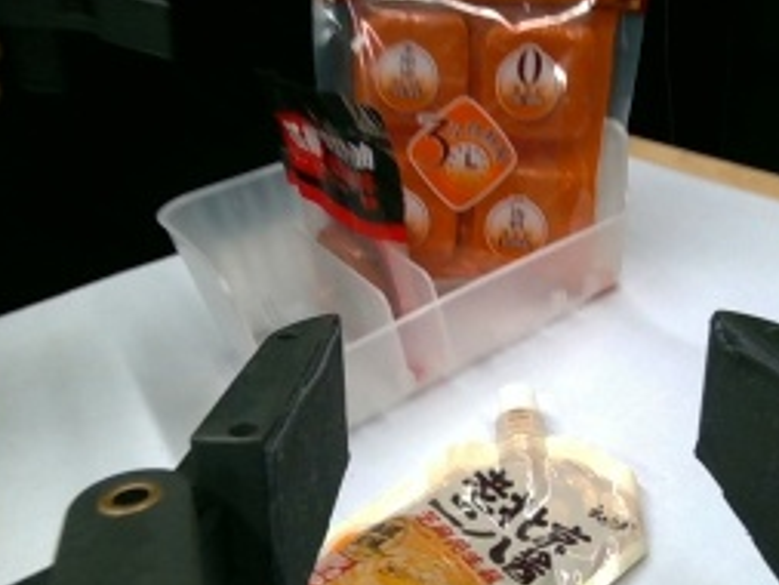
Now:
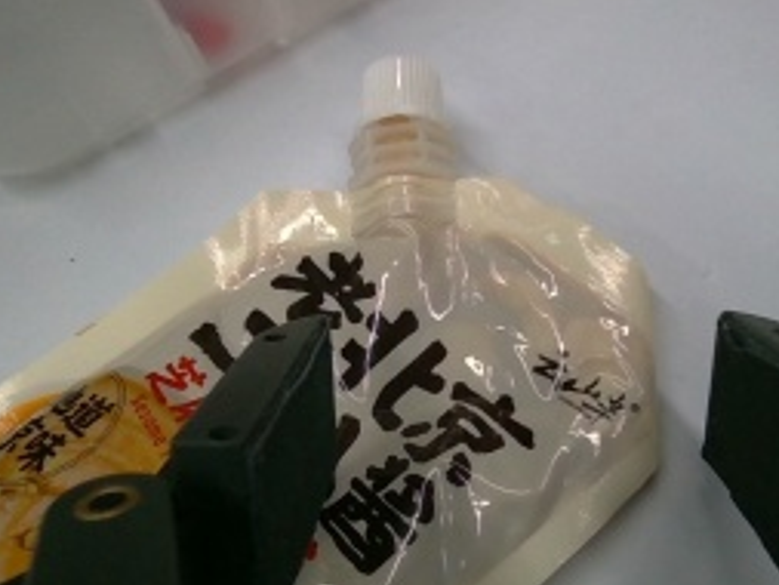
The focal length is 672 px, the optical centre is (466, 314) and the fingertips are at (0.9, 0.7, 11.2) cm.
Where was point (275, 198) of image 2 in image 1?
[458, 445]
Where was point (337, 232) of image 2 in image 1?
[490, 460]
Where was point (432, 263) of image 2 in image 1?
[538, 473]
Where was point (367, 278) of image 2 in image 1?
[509, 479]
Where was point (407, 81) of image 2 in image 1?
[523, 393]
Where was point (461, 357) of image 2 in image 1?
[555, 512]
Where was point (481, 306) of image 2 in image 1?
[563, 490]
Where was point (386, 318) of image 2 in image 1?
[519, 495]
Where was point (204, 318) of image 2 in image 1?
[432, 497]
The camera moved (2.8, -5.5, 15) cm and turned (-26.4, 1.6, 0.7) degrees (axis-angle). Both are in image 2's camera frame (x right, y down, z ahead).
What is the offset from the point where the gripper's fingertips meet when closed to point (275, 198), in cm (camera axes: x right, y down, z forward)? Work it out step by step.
In image 1: (458, 445)
Lens distortion: small
Corrected for the turn = (458, 445) rotated by (26.4, -1.6, -0.7) degrees = (438, 129)
Parallax in x = 438 - 275 = 163 px
Pixels from centre = 438 - 466 = -28 px
Depth = (focal length * move right - pixels from centre * move ahead) / parallax = (672 * 2.8 - (-28) * 15) / 163 = (1881.6 - (-420)) / 163 = 2301.6 / 163 = 14.1 cm
Right of the camera = (x - centre x) * depth / focal length = (275 - 466) * 14.1 / 672 = -4.0 cm
Down from the camera = (y - centre y) * depth / focal length = (198 - 314) * 14.1 / 672 = -2.4 cm
From the fingertips = (right, down, depth) - fingertips = (-4.0, -2.4, 14.1) - (0.9, 0.7, 11.2) = (-4.9, -3.1, 2.9) cm
If I closed now, would that point be between the fingertips? no
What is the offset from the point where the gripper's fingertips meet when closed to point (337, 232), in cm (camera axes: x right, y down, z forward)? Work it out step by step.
In image 1: (490, 460)
Lens distortion: small
Corrected for the turn = (490, 460) rotated by (26.4, -1.6, -0.7) degrees = (471, 144)
Parallax in x = 471 - 337 = 134 px
Pixels from centre = 471 - 466 = 5 px
Depth = (focal length * move right - pixels from centre * move ahead) / parallax = (672 * 2.8 - 5 * 15) / 134 = (1881.6 - 75) / 134 = 1806.6 / 134 = 13.5 cm
Right of the camera = (x - centre x) * depth / focal length = (337 - 466) * 13.5 / 672 = -2.6 cm
Down from the camera = (y - centre y) * depth / focal length = (232 - 314) * 13.5 / 672 = -1.6 cm
From the fingertips = (right, down, depth) - fingertips = (-2.6, -1.6, 13.5) - (0.9, 0.7, 11.2) = (-3.5, -2.3, 2.3) cm
If I closed now, would that point be between the fingertips? no
